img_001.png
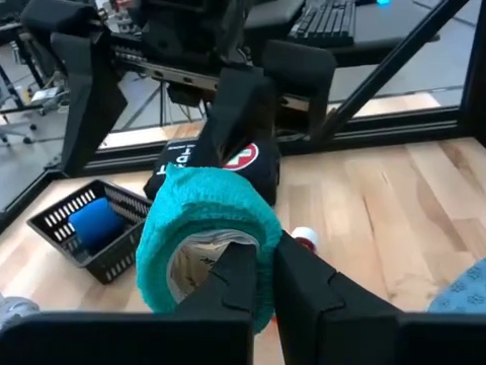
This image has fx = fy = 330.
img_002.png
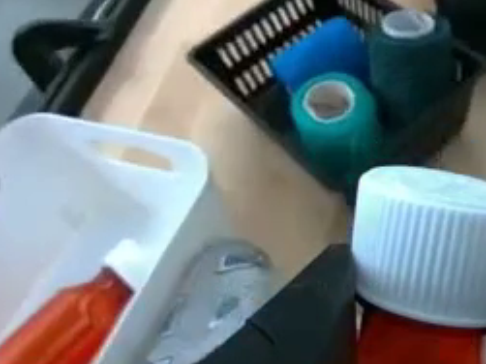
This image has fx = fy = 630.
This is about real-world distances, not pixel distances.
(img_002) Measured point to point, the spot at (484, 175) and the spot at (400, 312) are twenty-seven centimetres apart.
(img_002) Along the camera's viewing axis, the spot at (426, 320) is nine centimetres out.
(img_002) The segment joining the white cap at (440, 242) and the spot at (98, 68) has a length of forty-five centimetres.
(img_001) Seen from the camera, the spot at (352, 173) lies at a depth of forty-six centimetres.
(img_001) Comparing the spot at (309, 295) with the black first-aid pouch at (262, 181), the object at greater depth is the black first-aid pouch at (262, 181).
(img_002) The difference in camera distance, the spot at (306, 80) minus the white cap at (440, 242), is twenty-nine centimetres.
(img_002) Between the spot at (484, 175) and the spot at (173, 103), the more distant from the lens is the spot at (173, 103).
